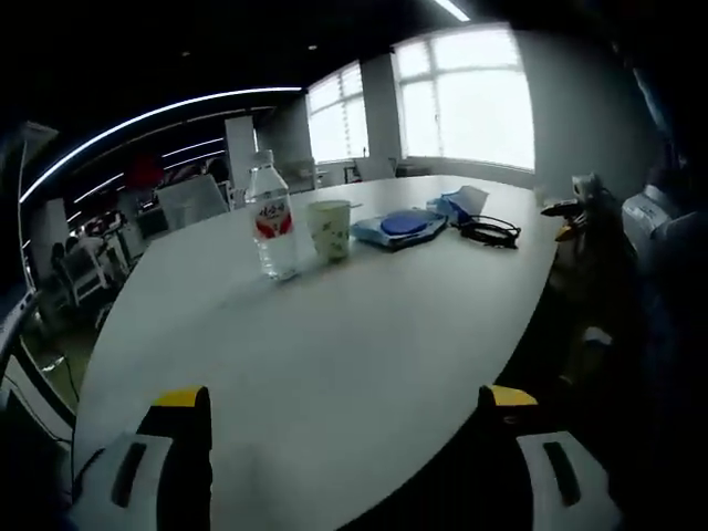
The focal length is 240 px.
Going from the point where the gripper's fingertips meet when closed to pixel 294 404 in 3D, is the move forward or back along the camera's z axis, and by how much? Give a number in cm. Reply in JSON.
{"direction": "forward", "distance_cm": 2.7}

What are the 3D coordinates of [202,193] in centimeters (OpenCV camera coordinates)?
(-97.7, -59.1, 126.3)

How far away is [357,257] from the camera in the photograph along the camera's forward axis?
0.369 meters

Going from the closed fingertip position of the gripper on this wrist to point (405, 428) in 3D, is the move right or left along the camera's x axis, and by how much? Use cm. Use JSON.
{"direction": "right", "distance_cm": 3.9}

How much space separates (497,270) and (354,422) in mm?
287

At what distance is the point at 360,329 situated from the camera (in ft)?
0.724

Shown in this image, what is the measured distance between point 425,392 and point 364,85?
4.136 metres

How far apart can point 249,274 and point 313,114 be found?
5343 mm

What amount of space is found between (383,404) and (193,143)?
6.434 meters

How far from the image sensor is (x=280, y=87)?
348.2 cm

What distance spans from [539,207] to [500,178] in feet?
5.249

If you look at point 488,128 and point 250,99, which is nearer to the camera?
point 488,128

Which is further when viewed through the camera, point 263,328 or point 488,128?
point 488,128

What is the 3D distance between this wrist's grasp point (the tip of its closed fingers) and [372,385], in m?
0.051

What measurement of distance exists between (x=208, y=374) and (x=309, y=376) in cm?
9.7

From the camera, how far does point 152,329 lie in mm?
235

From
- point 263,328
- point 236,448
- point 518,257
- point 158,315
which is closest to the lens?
point 236,448

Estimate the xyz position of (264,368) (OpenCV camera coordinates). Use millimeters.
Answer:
(-72, 75, 182)

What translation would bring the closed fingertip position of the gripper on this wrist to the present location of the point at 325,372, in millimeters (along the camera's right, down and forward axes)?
(-16, 22, 54)

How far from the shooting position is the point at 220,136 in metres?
4.492

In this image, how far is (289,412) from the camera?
0.476 ft

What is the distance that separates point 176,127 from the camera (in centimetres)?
329.4

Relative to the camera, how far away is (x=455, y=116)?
79.59 inches

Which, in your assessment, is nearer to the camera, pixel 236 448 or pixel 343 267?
pixel 236 448

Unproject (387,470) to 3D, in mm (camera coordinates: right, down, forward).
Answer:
(22, 110, 102)

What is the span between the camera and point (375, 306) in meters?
0.250

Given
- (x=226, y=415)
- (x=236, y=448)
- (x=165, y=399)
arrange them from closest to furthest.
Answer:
(x=165, y=399), (x=236, y=448), (x=226, y=415)
